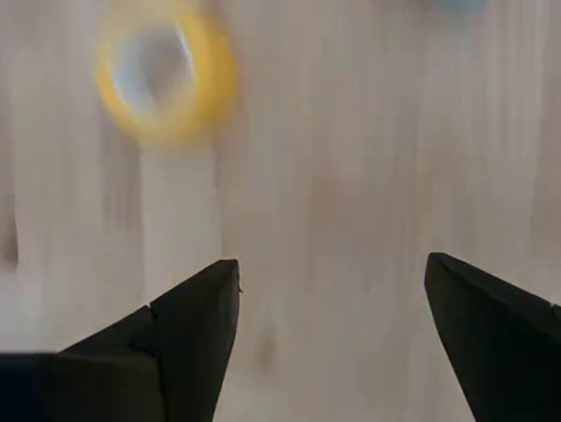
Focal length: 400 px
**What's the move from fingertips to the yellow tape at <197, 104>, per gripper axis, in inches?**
2.1 in left, 1.3 in up, 3.4 in forward

